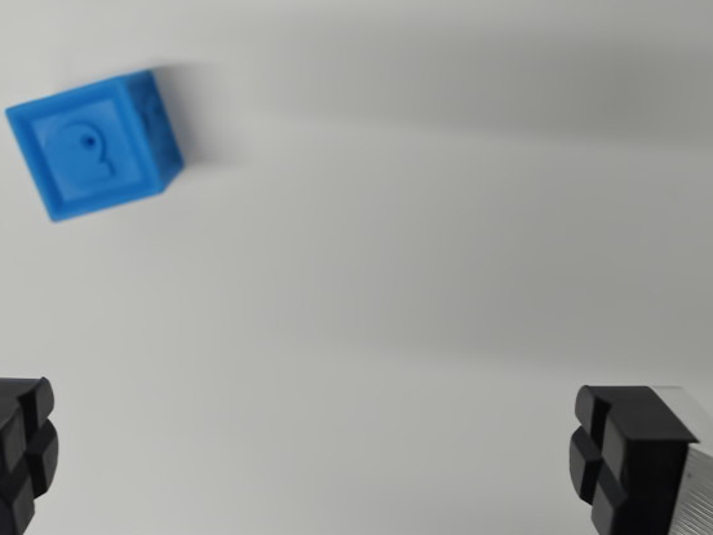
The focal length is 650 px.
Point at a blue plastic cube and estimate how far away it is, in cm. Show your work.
Position in the image: (98, 144)
Opposite edges: (28, 166), (170, 125)
Apparent size = sqrt((170 - 28)^2 + (166 - 125)^2) = 148 px
Real size ≈ 7.0 cm
Distance from the camera = focal length * real size / apparent size = 650 * 7.0 / 148 = 30.7 cm
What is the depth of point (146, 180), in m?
0.297
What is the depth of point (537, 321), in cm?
36.7
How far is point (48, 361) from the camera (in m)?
0.378
